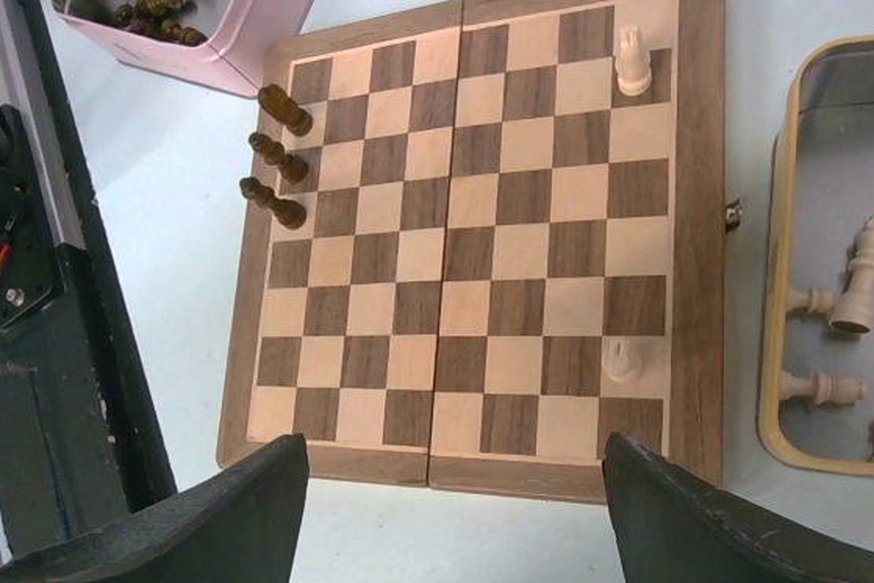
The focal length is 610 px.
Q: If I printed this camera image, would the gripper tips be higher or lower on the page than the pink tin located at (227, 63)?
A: lower
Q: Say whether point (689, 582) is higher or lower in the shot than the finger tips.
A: lower
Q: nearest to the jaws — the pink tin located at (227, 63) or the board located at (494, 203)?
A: board
